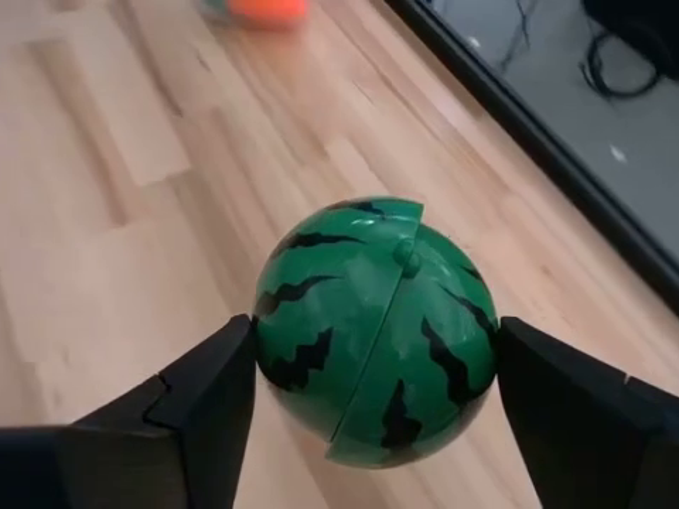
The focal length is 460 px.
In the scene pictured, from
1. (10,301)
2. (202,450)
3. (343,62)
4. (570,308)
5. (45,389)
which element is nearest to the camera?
(202,450)

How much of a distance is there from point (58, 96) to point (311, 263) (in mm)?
347

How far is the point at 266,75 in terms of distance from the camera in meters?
0.391

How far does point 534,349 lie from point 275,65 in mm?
372

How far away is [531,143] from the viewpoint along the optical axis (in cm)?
38.2

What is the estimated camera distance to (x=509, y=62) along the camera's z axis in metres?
1.820

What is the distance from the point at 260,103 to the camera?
37.3cm

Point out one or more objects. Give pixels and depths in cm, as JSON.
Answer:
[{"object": "dark green striped ball", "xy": [375, 328], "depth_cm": 8.9}]

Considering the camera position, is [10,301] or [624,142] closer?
[10,301]

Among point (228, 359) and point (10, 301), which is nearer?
point (228, 359)

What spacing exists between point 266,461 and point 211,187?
0.186 meters

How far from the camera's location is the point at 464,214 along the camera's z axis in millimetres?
346

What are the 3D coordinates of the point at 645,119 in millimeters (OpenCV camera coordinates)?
(1186, -523, 1758)

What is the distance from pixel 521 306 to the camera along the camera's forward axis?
313mm

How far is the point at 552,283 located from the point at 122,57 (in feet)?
1.252

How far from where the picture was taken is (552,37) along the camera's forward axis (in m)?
1.948

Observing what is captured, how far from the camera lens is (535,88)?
176.0cm

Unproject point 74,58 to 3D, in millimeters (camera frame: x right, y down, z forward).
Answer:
(-214, -158, 371)
